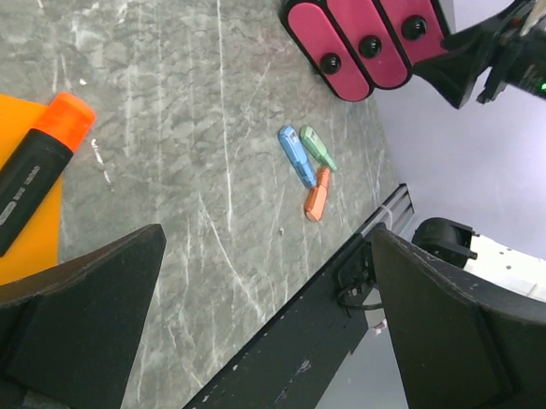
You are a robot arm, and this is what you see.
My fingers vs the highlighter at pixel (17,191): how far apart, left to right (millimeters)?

143 millimeters left, approximately.

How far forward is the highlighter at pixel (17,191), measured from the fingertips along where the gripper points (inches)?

Approximately 1.8 inches.

